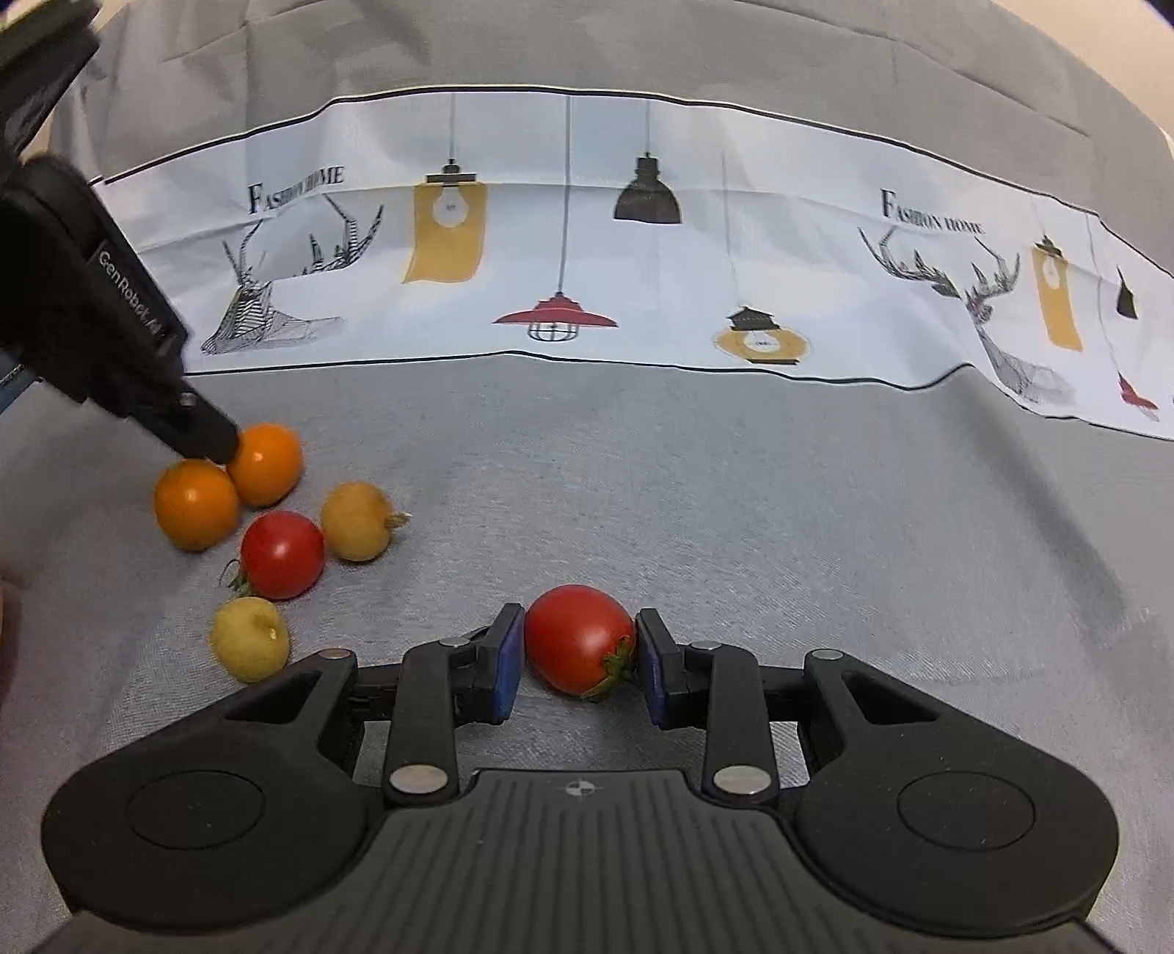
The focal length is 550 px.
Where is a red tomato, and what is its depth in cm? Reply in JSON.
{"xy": [577, 639], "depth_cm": 13.0}
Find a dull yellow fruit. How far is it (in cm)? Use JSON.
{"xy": [358, 520], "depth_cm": 17.9}
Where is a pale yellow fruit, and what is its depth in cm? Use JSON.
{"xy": [250, 635], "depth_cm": 13.9}
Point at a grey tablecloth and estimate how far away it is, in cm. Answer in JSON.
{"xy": [734, 498], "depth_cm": 21.5}
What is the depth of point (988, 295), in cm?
38.6
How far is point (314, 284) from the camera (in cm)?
39.0
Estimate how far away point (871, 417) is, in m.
0.27
